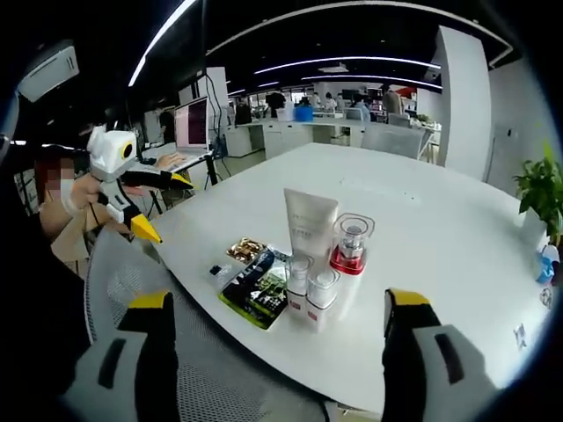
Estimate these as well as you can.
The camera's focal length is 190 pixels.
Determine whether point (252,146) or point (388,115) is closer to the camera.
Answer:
Point (388,115)
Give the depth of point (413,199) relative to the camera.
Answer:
490 mm
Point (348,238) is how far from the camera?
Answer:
163 mm
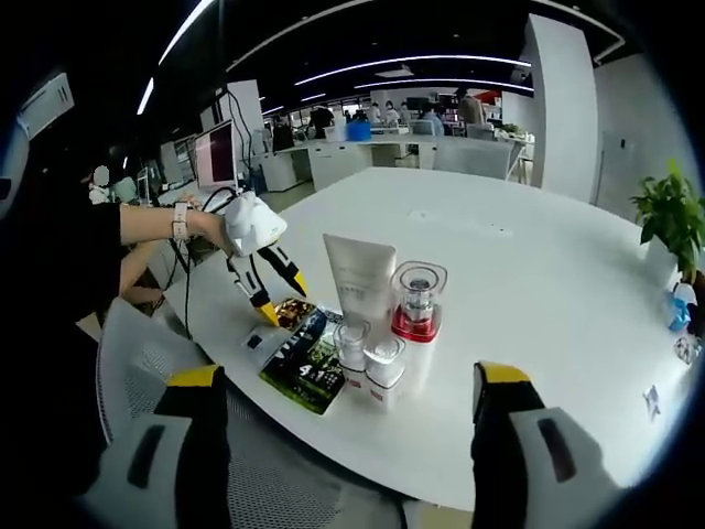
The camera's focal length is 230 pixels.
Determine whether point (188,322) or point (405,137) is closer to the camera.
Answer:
Point (188,322)
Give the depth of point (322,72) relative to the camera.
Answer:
3920 mm
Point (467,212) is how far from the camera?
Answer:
609 mm
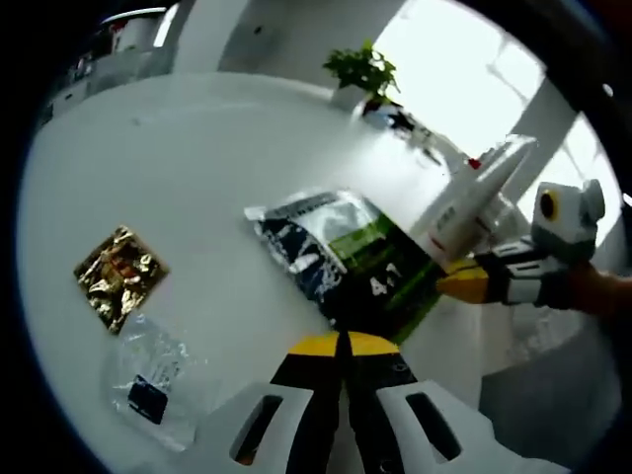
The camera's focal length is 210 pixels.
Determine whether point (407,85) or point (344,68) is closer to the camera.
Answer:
Point (344,68)
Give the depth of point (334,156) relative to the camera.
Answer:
328 mm
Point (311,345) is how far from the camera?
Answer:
90 mm
